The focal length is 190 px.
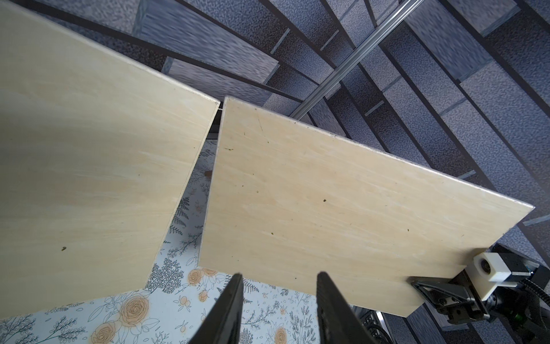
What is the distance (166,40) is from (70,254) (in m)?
0.356

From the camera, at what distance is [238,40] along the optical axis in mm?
449

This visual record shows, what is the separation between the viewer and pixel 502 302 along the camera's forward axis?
0.325m

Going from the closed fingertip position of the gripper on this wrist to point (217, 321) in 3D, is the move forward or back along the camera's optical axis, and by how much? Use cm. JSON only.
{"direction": "back", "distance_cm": 3.1}

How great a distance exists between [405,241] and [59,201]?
0.431m

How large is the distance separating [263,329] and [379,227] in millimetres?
364

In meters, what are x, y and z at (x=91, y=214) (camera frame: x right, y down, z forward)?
(-0.202, 0.044, 0.209)

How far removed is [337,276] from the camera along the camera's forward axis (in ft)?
1.143

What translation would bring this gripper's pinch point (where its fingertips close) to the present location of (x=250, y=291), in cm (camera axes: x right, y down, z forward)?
(-6.8, 22.6, 37.9)

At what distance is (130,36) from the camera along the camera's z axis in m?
0.335

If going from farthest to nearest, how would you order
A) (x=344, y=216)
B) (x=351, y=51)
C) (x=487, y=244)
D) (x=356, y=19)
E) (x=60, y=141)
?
(x=351, y=51), (x=356, y=19), (x=487, y=244), (x=344, y=216), (x=60, y=141)

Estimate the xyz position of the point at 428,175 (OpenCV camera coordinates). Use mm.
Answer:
(188, 6, 242)

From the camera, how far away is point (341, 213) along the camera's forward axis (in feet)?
0.904

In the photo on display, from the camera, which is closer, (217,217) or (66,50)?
(66,50)

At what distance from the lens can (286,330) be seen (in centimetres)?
48.8

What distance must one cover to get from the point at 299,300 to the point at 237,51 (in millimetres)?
651

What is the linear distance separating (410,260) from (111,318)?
0.486 metres

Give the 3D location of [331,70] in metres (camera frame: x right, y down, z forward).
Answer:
(0.208, -0.365, 0.755)

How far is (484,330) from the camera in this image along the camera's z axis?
1.959 ft

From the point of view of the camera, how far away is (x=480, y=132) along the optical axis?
562 millimetres

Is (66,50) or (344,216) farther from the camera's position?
(344,216)

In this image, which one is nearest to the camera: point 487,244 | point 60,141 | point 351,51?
point 60,141

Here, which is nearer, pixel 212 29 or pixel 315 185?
pixel 315 185

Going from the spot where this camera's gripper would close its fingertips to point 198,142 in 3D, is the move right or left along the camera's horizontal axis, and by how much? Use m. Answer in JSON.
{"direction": "left", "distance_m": 0.091}

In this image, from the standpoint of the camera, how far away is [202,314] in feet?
1.258

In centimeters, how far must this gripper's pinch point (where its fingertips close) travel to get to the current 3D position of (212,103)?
17.6

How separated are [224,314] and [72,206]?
22.8 cm
